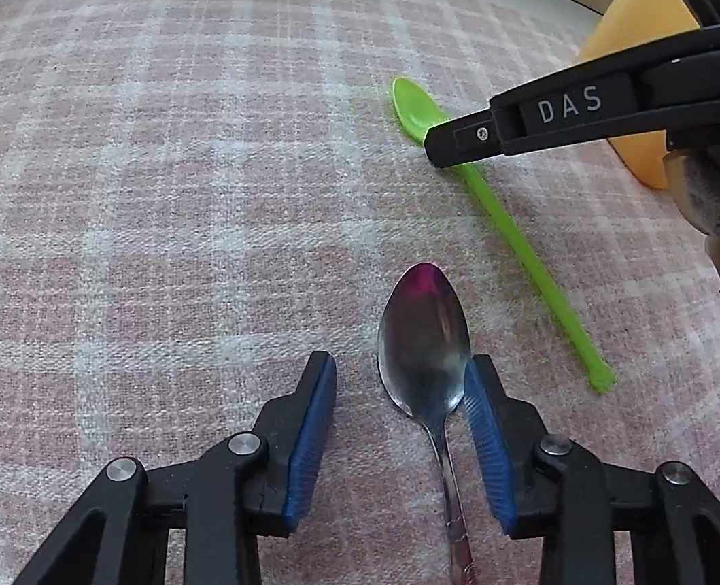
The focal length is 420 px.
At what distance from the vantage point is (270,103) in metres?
0.170

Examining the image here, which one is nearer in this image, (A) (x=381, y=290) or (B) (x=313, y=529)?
(B) (x=313, y=529)

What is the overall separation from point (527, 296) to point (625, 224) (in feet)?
0.343

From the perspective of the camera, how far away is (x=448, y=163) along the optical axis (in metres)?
0.168

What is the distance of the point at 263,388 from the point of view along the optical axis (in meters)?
0.124

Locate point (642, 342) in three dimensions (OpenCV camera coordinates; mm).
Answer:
(142, 28, 176)

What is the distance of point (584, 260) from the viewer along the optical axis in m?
0.186

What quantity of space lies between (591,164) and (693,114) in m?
0.186

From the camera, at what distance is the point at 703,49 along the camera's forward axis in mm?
51

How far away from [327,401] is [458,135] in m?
0.110

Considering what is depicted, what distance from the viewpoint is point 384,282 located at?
151mm

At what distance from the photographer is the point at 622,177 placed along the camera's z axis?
0.231m

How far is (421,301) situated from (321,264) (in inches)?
1.45

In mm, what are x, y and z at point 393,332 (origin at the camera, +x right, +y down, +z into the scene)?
(11, 13, 137)

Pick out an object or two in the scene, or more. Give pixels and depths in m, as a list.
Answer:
- metal spoon [427,345]: 0.136 m

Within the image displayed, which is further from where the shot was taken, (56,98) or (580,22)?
(580,22)

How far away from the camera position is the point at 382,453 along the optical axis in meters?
0.126

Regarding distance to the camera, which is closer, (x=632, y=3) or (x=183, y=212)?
(x=183, y=212)
